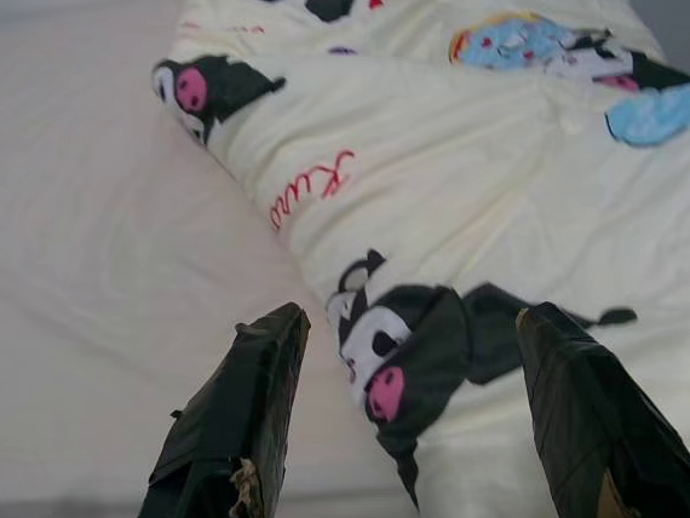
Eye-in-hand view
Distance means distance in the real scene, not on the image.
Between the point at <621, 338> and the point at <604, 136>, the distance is 6in.
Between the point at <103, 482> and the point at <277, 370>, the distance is 14in.
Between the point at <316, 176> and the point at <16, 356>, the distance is 12in.
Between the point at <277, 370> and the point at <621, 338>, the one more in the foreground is the point at <277, 370>.
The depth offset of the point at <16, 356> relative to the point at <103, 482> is 3in.
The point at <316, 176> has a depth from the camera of 16in.
